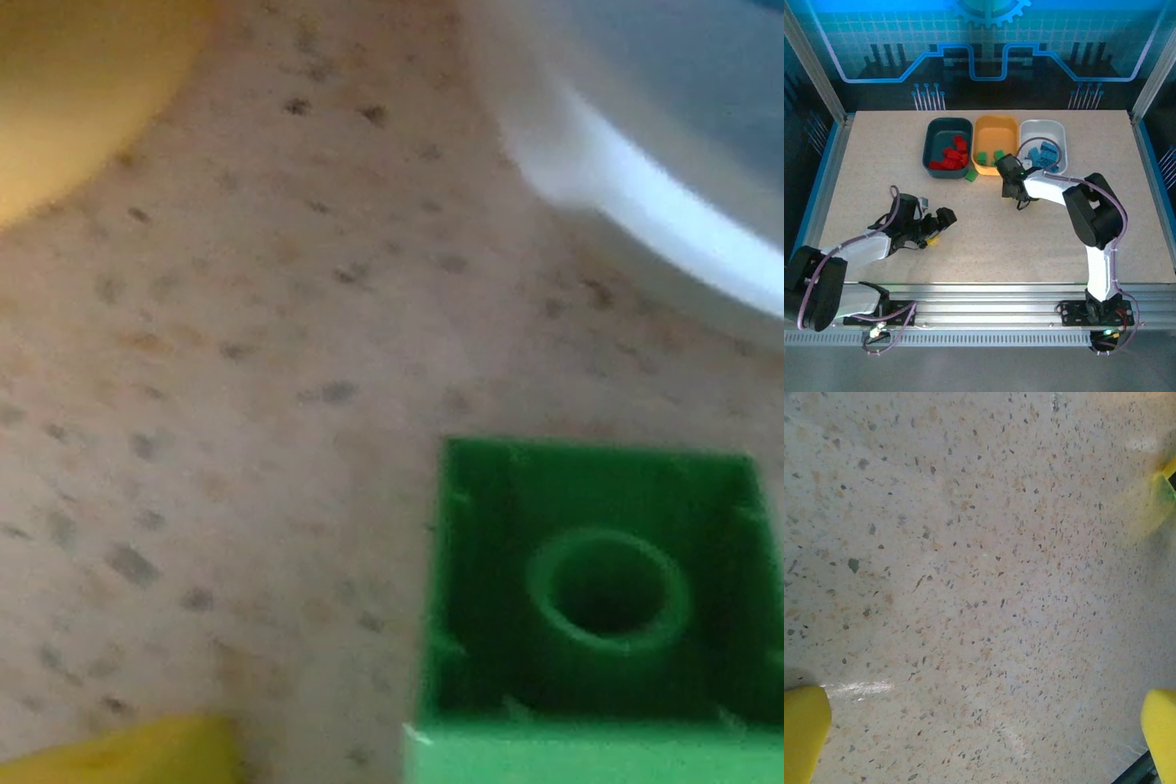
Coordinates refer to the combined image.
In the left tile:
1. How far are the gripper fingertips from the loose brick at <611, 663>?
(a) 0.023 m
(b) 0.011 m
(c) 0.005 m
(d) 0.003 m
(a)
